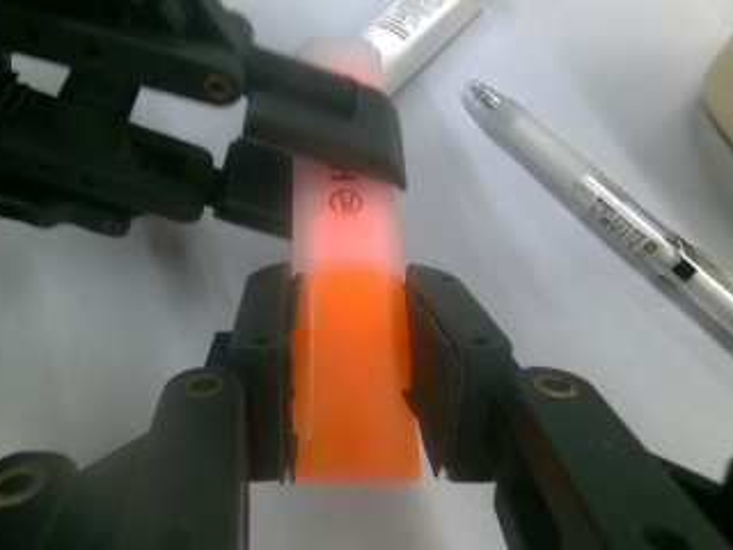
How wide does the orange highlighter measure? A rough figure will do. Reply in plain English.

Looks like 2cm.

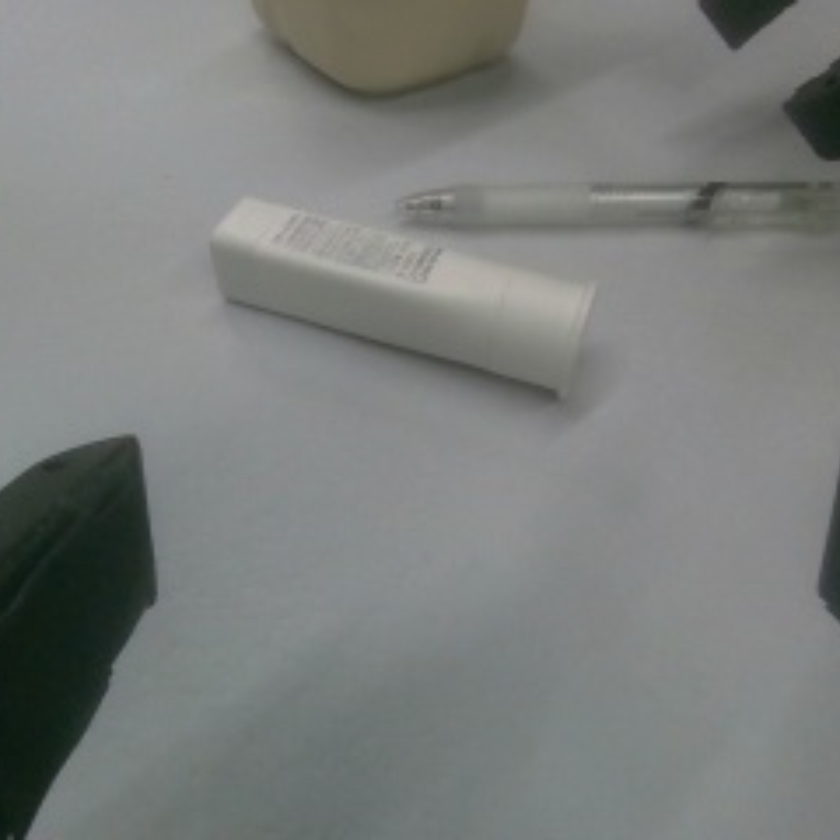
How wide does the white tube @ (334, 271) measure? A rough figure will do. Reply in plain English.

Looks like 2cm.

